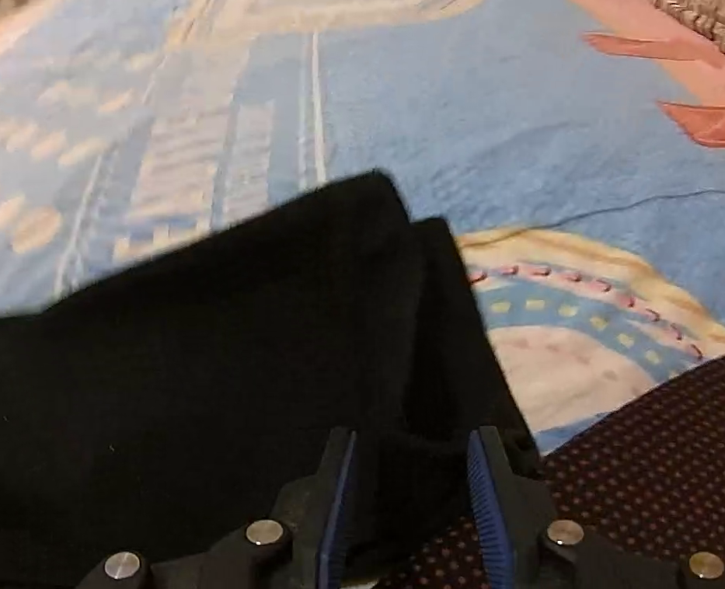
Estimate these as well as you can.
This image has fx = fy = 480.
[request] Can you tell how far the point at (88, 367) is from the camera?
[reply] 15.1 cm.
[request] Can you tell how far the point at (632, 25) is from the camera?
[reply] 34.8 cm.
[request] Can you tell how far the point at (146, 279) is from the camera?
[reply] 16.7 cm.
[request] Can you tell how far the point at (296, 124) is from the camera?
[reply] 24.1 cm.
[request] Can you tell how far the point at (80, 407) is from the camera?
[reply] 14.1 cm.
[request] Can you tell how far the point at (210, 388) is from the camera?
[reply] 14.2 cm.
